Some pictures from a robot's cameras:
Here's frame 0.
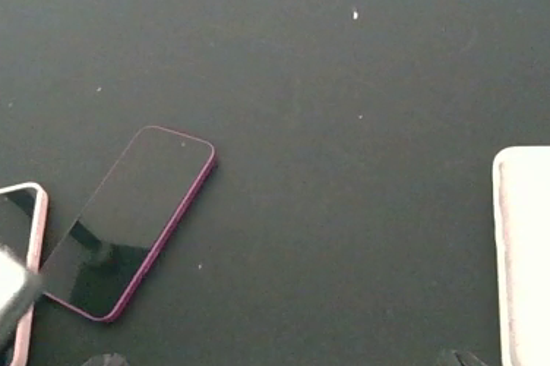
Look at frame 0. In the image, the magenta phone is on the left.
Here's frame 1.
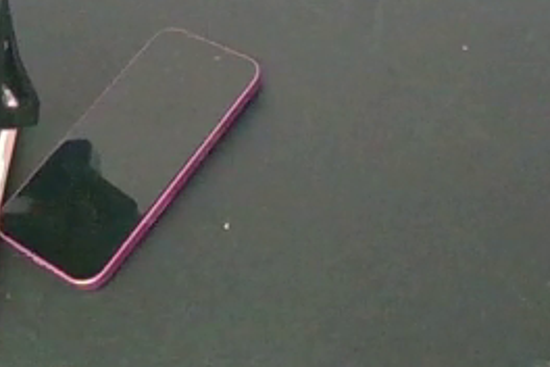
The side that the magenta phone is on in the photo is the left.
